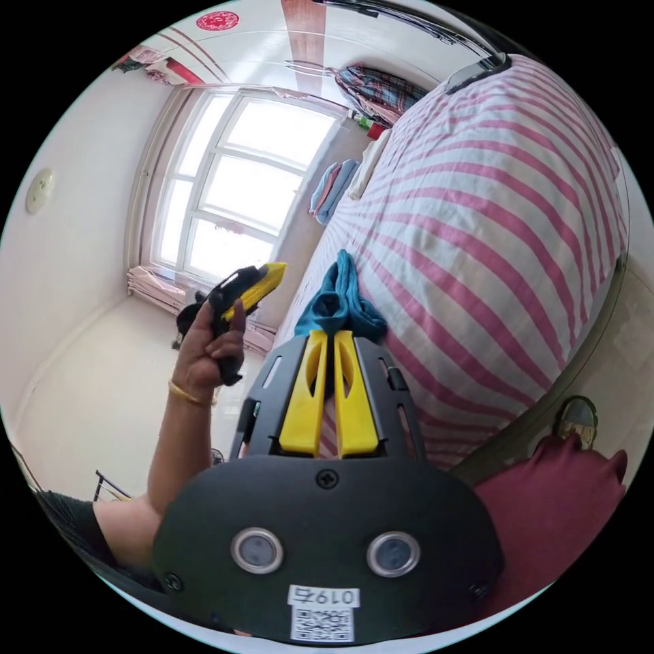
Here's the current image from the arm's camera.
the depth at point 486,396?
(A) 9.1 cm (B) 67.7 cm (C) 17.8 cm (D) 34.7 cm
(C)
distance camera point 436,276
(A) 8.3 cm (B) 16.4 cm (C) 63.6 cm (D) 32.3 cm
(B)
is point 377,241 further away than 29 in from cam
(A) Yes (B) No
(B)
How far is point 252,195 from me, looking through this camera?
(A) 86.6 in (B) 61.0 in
(A)
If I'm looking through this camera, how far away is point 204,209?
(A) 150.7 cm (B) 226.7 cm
(B)
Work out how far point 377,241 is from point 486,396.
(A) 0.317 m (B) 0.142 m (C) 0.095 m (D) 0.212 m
(A)
